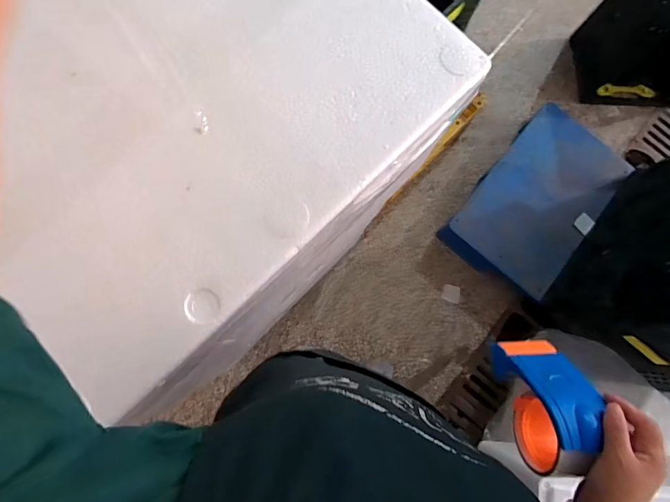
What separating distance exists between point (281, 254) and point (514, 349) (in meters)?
0.32

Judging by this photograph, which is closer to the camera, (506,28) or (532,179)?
(532,179)

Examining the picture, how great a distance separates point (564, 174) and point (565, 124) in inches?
7.17

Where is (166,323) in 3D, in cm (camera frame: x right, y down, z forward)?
(-14.7, 6.3, 37.4)

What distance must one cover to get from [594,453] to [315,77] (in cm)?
46.0

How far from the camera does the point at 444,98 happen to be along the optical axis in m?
0.43

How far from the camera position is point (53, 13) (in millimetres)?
411

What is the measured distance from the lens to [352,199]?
0.41 metres

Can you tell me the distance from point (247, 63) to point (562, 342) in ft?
3.55

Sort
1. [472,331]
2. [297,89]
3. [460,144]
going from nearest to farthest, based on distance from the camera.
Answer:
[297,89], [472,331], [460,144]

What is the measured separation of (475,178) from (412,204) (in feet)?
0.77

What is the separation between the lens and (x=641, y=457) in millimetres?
410

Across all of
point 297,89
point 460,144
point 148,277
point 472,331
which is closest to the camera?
point 148,277

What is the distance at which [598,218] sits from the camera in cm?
134.8

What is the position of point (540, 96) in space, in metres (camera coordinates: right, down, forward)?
(0.770, -0.580, 1.605)

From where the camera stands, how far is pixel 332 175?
16.24 inches

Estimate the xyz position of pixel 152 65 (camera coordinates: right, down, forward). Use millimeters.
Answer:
(-177, -181, 418)

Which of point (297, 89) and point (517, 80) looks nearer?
point (297, 89)

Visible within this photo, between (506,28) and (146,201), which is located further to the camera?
(506,28)

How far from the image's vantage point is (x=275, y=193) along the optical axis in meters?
0.40

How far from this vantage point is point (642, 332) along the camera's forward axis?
104.8 centimetres

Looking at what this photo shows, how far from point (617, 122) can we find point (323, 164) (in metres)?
1.69

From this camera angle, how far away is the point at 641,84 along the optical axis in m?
1.57
